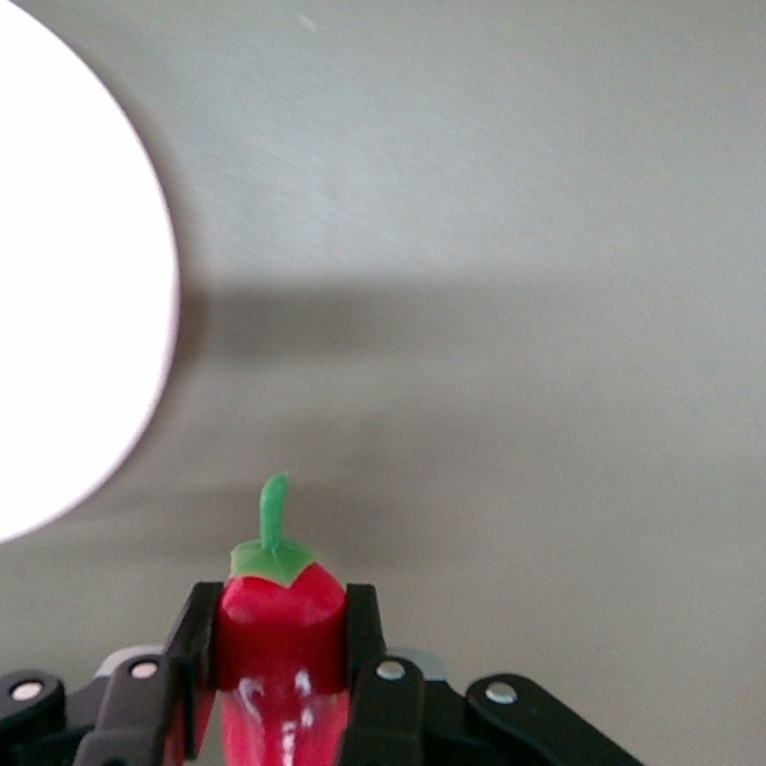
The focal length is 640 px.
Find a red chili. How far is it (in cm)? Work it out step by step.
Pixel: (282, 606)
Endpoints: (216, 623), (344, 619)
Size in the image = √((344 - 216)² + (623 - 619)²) = 128 px
Actual size ≈ 2.8 cm
Distance = focal length · actual size / size in the image = 640 · 2.8 / 128 = 14.0 cm
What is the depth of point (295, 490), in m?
0.254
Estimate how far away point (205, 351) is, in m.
0.241
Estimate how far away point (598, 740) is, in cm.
9.6
